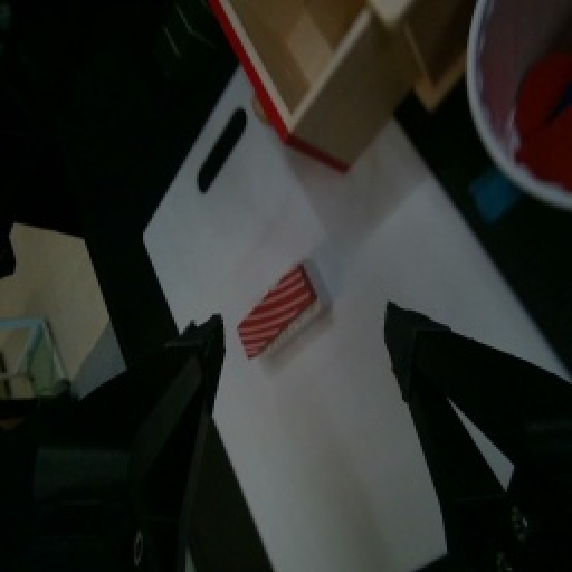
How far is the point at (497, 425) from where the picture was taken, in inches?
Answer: 3.1 in.
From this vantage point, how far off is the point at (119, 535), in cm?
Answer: 6.8 cm.
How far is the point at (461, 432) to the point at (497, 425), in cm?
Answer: 3.6 cm.
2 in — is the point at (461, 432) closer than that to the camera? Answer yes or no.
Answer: No.
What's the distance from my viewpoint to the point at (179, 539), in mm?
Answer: 100 mm.
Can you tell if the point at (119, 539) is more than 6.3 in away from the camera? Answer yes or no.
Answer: No.
